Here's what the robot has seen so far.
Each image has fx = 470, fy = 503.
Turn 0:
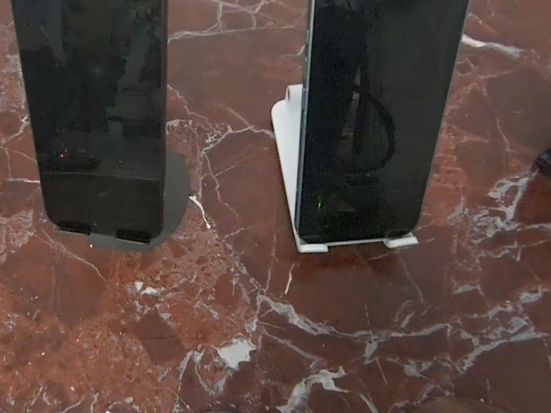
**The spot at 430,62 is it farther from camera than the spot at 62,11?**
Yes.

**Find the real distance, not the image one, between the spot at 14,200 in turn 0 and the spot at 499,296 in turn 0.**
Approximately 0.315m.

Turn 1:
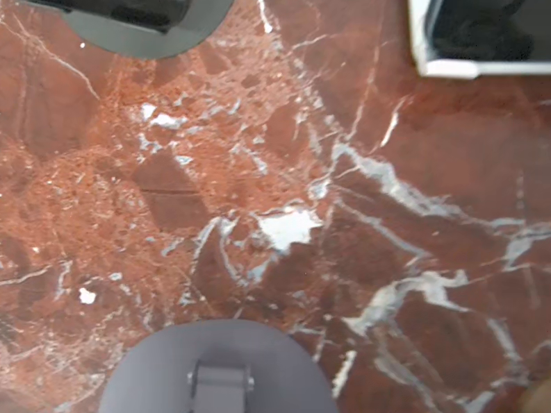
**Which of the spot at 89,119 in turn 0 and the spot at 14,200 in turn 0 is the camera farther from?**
The spot at 14,200 in turn 0.

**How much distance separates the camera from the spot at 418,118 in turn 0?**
Approximately 0.260m.

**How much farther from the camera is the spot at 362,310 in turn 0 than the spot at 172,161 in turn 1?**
0.117m.

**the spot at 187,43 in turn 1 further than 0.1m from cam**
Yes.

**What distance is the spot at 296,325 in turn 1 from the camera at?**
Approximately 0.169m.

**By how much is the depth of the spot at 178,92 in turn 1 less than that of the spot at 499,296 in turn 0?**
0.124m.

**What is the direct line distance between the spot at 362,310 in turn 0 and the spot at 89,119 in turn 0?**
Approximately 0.189m.

